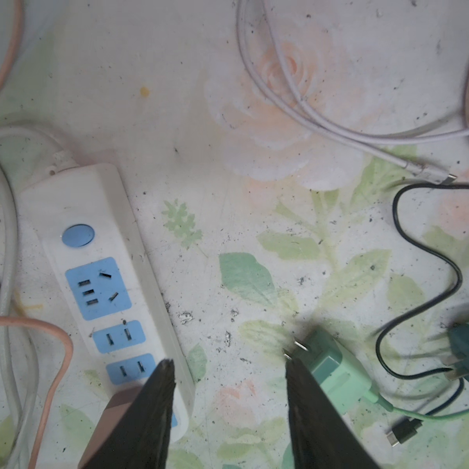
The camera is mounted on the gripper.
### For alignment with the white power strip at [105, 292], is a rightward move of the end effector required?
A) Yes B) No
B

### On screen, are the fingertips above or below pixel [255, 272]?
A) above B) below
B

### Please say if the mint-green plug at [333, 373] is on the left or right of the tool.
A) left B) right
B

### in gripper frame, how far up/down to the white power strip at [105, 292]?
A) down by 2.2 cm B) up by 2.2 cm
A

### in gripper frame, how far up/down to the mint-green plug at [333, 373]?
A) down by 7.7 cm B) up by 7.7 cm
A

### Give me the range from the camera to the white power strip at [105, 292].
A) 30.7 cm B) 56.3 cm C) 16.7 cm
C

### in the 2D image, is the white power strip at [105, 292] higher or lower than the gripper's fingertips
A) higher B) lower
A

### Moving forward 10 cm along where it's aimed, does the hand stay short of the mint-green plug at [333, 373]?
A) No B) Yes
A

